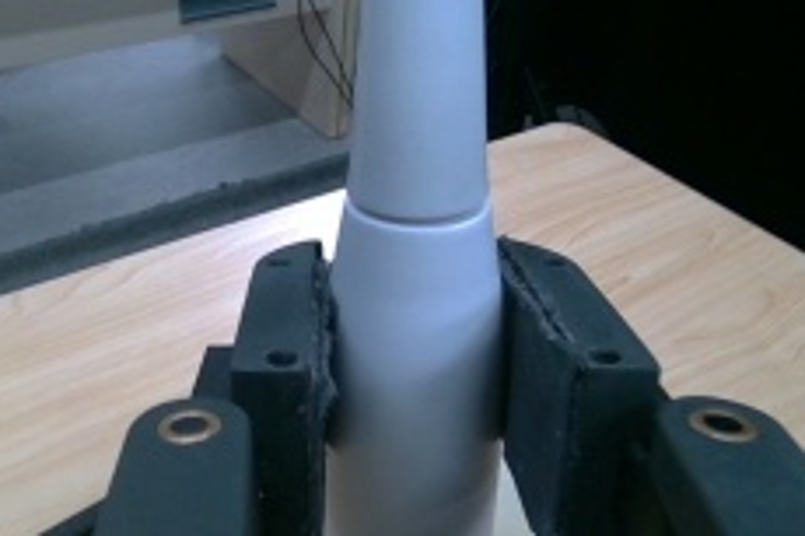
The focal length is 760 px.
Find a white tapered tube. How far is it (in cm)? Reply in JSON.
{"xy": [414, 282], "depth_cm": 8.8}
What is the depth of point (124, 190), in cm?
158.1
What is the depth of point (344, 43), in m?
1.653
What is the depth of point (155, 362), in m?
0.423
